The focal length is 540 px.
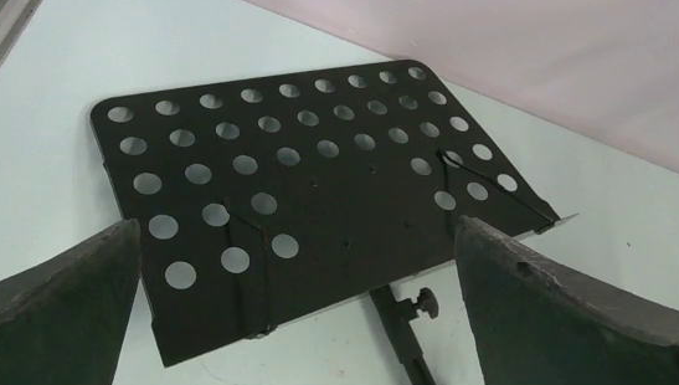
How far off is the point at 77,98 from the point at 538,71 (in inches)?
20.18

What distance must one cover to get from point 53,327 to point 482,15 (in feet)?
1.893

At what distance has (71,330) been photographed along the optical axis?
0.102m

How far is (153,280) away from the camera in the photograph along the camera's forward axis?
0.369 metres

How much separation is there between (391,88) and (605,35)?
0.780 feet

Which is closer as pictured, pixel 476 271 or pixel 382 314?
pixel 476 271

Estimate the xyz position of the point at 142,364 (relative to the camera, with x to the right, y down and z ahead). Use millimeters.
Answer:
(-149, 129, 397)

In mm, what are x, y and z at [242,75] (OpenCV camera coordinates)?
(-102, -123, 549)

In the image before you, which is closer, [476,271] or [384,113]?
[476,271]

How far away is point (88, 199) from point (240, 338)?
182mm

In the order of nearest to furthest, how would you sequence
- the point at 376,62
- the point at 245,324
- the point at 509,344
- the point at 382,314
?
the point at 509,344 < the point at 245,324 < the point at 382,314 < the point at 376,62

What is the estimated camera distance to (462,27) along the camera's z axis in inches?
23.85

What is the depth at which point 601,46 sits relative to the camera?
23.78 inches

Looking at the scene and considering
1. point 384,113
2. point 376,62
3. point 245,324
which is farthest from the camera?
point 376,62

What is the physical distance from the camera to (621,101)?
67.3 cm

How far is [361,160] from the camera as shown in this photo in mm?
511

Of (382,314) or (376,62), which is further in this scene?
(376,62)

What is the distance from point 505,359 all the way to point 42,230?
15.54 inches

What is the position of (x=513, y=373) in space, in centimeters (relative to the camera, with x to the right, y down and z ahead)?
(3.6, 3.7, 11.5)

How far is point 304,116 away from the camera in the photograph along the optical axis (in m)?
0.527

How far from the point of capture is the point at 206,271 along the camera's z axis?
0.387 m

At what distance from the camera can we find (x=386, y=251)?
1.487ft

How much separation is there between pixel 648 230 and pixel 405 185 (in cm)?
37.2
